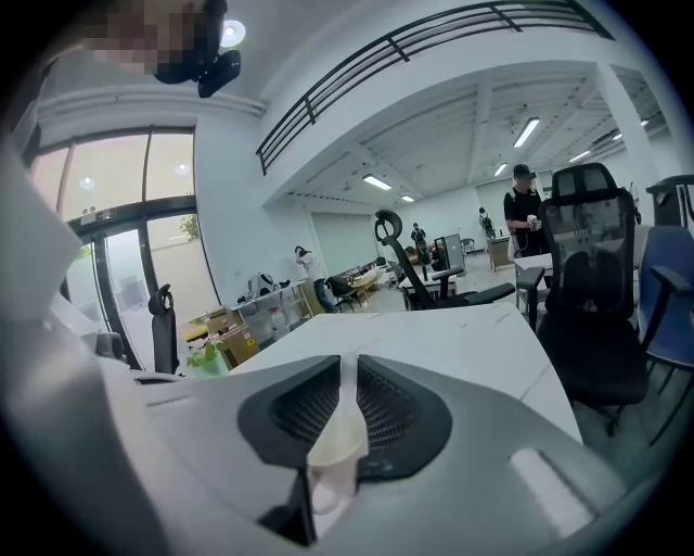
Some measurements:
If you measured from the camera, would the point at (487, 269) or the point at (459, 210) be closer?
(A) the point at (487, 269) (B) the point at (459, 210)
A
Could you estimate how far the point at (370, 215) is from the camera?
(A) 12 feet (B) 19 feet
B
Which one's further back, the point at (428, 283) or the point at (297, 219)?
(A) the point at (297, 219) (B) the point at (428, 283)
A
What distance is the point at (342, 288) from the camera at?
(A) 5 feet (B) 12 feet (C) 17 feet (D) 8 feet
B
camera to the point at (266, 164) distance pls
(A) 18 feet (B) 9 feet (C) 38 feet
B
